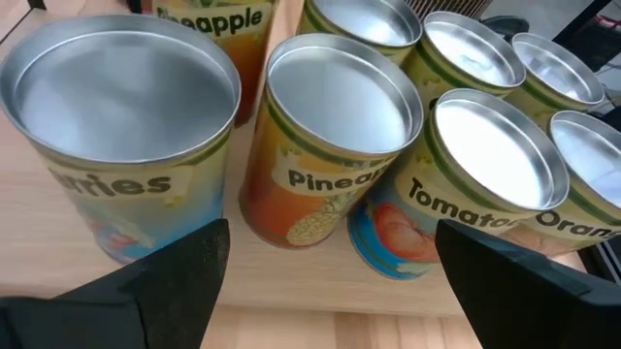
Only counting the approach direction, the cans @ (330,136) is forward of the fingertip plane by 0.5 inches.
